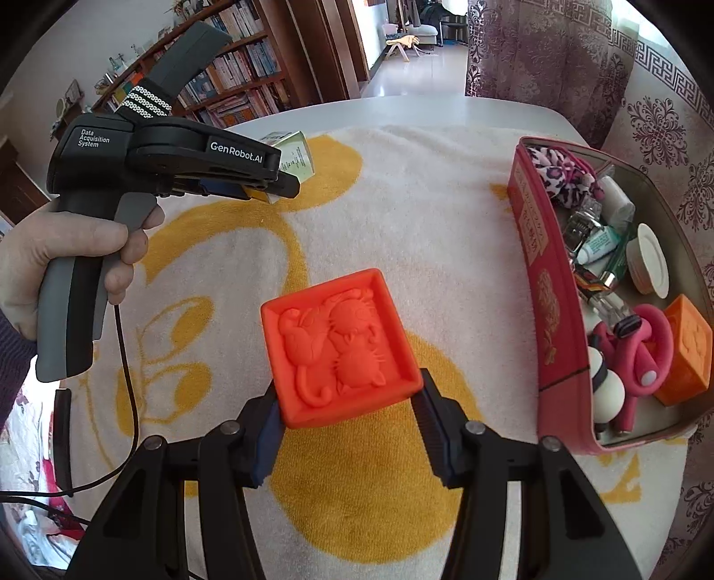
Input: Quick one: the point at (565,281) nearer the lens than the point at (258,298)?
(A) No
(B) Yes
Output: B
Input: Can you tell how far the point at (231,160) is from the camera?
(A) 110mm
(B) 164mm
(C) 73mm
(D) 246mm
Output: A
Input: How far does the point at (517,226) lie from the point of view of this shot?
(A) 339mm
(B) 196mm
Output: B
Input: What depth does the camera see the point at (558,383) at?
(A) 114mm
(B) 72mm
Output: A
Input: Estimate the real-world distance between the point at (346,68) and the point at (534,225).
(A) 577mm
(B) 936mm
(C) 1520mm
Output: C
